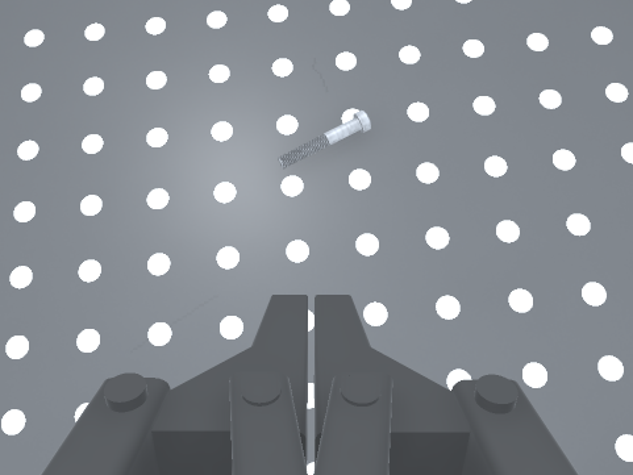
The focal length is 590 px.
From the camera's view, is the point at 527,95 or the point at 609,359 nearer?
the point at 609,359

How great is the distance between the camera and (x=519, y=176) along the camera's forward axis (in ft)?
0.560

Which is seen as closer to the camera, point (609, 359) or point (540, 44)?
point (609, 359)

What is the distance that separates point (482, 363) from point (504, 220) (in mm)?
41

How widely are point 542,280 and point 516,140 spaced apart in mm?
42

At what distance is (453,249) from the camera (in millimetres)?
165

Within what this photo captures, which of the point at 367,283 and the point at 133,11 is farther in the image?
the point at 133,11

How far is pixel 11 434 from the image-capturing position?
0.156 m

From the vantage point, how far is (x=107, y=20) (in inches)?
7.51

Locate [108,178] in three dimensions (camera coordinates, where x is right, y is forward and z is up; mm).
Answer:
(-62, 175, 18)

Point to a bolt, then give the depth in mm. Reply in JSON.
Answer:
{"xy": [327, 138], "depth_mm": 171}

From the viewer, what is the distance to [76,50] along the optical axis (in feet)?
0.617

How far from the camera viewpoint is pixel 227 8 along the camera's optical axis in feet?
0.625

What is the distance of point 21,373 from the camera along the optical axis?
6.30 inches

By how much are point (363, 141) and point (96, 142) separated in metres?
0.081

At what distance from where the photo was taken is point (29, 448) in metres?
0.154

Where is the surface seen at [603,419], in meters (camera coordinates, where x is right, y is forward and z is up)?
(0.073, 0.152, -0.046)

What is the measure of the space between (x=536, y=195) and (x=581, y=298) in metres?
0.031
